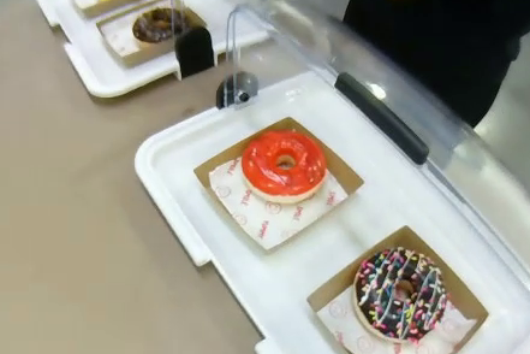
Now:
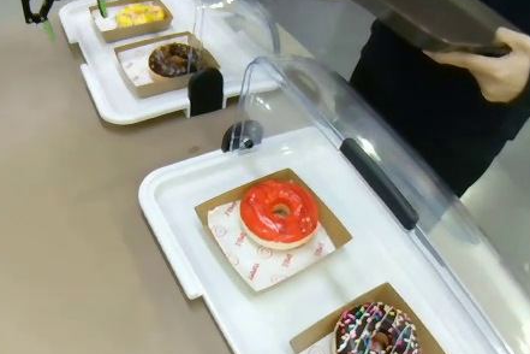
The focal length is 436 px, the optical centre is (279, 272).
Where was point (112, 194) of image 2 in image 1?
[108, 168]
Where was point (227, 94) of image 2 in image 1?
[218, 51]
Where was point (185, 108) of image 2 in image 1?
[175, 71]
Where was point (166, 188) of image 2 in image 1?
[163, 154]
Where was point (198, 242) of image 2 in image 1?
[202, 205]
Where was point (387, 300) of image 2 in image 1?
[408, 244]
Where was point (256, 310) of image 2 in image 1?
[269, 269]
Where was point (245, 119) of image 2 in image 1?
[237, 72]
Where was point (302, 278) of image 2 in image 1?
[315, 230]
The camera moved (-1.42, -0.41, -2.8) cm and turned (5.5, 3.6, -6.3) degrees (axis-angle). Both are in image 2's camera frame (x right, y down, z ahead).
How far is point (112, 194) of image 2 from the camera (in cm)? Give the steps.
In image 1: (108, 168)
Lens distortion: too large to triangulate
Depth ≈ 52.2 cm
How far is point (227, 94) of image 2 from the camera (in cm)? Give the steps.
In image 1: (218, 51)
Lens distortion: too large to triangulate
Depth ≈ 62.3 cm
